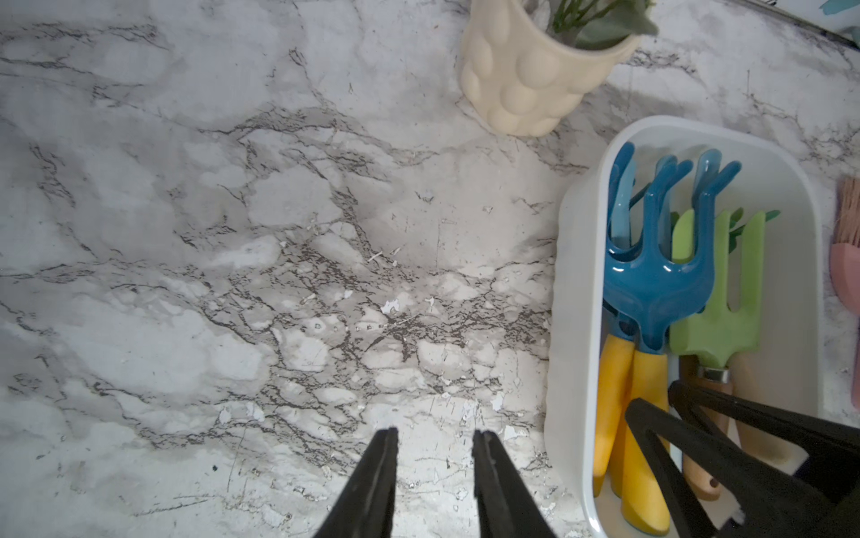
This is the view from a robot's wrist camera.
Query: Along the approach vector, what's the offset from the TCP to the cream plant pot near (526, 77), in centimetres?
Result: 13.9 cm
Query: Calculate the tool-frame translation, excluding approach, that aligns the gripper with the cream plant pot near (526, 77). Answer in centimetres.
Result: Right: 5.3 cm, then up: 10.4 cm
